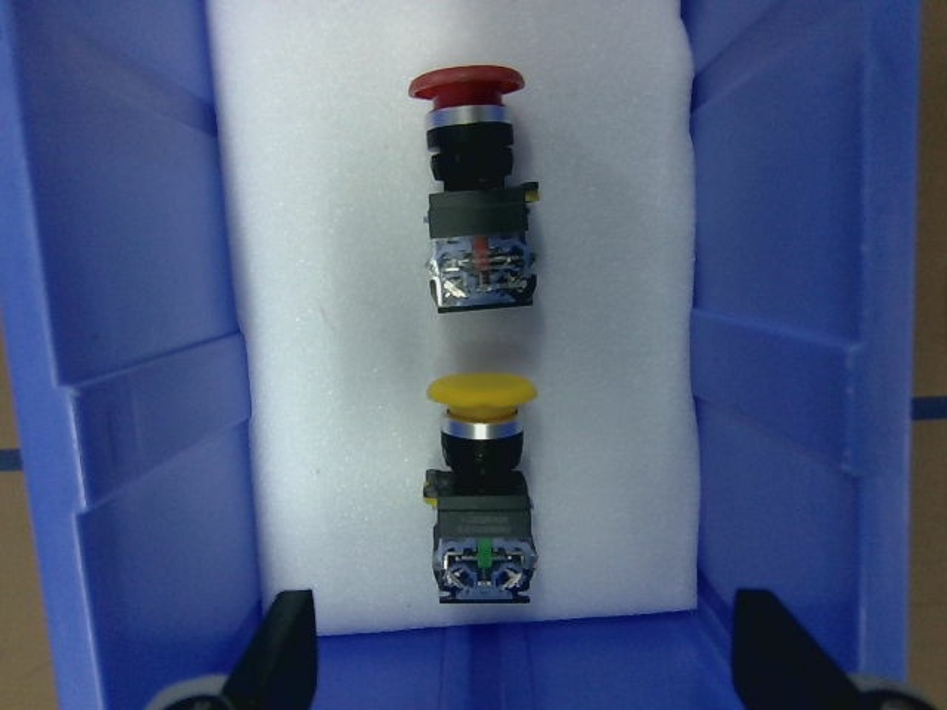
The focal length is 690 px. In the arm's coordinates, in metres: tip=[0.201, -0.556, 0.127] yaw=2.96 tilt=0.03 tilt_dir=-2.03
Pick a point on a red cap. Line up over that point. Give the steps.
Red cap: pixel (478, 85)
Spot straight below the gripper: (513, 508)
Offset right in the picture ≈ -0.009 m
Offset up in the picture ≈ 0.139 m
Picture right, in the arm's axes = (cos(yaw), sin(yaw)) = (cos(2.96), sin(2.96)) = (-0.984, 0.181)
Picture up, in the arm's axes = (-sin(yaw), cos(yaw)) = (-0.181, -0.984)
Move = offset right * picture right + offset up * picture up = -0.009 * (-0.984, 0.181) + 0.139 * (-0.181, -0.984) = (-0.016, -0.138) m
New position = tip + move = (0.201, -0.556) + (-0.016, -0.138) = (0.185, -0.694) m
Length of the move = sqrt((-0.016)^2 + (-0.138)^2) = 0.139 m
Lined up to begin with (within 0.02 m)? 0.139 >= 0.02, so no
